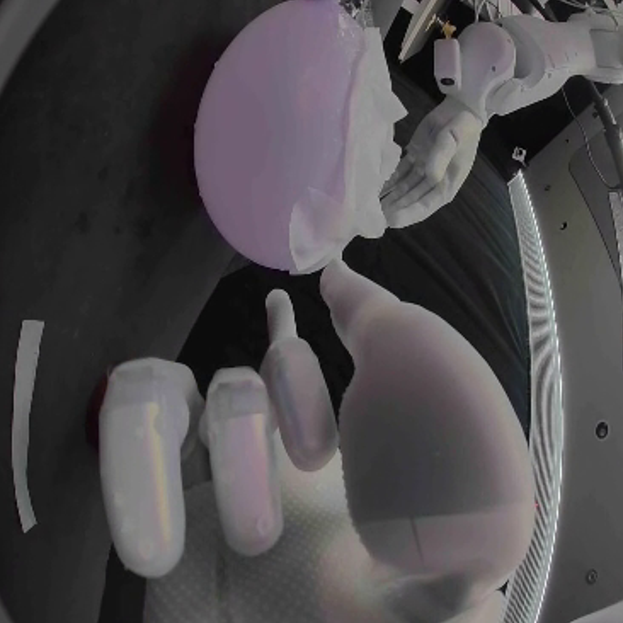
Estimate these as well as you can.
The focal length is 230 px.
- Okay, the point at (x=155, y=285) versus the point at (x=177, y=297): which one's closer to the camera? Format: JSON
- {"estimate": "point at (x=155, y=285)"}
- Give the depth of the point at (x=283, y=200) relative to the camera. Give it in cm. Format: JSON
- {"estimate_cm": 13.9}
- How much distance separates the camera from the point at (x=165, y=290), in cm? Format: JSON
- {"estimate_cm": 23.3}
- I need to know which of the point at (x=222, y=165) and the point at (x=176, y=298) is farther from the camera. Format: JSON
- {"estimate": "point at (x=176, y=298)"}
- Find the distance between the point at (x=324, y=94) and the camera. Give it in cm. Format: JSON
- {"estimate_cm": 10.7}
